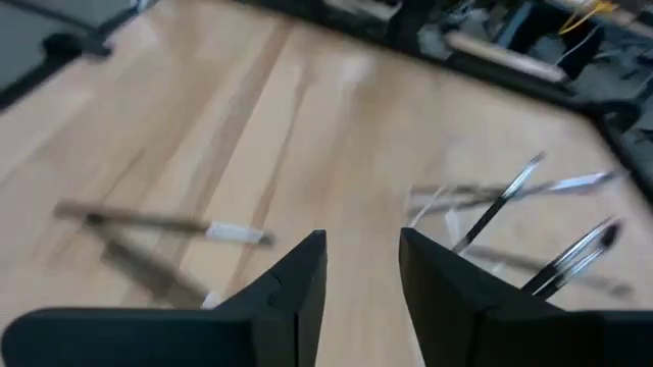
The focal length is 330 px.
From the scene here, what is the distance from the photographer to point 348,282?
0.834ft

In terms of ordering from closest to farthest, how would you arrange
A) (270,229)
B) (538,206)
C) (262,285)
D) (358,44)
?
(262,285), (270,229), (538,206), (358,44)

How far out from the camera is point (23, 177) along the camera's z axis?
0.782ft

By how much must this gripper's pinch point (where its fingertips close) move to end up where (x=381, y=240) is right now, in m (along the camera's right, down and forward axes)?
(0.036, 0.030, 0.179)

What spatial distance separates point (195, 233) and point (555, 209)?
39.5 cm

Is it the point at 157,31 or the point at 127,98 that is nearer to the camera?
the point at 127,98

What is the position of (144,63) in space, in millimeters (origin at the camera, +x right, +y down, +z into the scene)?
(-199, -131, 353)

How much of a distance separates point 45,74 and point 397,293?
375mm

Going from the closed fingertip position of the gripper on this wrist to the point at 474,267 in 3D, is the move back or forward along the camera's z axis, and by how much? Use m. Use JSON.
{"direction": "back", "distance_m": 0.034}

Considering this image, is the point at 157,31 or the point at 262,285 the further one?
the point at 157,31

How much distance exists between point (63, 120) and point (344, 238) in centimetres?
26.0

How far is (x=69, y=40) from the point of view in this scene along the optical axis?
1.097ft

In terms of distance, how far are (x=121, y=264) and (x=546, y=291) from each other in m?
0.28

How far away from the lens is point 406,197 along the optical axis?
332 mm

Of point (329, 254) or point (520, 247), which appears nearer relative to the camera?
point (329, 254)

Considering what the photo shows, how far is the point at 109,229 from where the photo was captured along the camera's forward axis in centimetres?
23.0

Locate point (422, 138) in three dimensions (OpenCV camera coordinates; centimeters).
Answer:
(11.8, -5.8, 40.7)

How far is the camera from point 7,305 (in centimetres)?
18.7

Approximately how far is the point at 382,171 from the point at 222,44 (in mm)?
262

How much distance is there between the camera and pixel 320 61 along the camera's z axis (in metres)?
0.46

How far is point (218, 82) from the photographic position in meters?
0.37

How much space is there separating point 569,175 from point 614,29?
1836 millimetres

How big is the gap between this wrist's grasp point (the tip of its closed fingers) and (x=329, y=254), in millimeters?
161

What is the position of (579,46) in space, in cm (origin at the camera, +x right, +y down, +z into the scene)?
(154.1, -85.1, 199.6)

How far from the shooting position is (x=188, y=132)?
1.013ft

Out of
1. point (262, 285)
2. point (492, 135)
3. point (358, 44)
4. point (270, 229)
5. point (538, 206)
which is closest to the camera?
point (262, 285)

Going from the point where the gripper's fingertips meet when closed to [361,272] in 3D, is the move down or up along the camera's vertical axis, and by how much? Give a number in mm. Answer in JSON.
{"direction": "down", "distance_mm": 52}
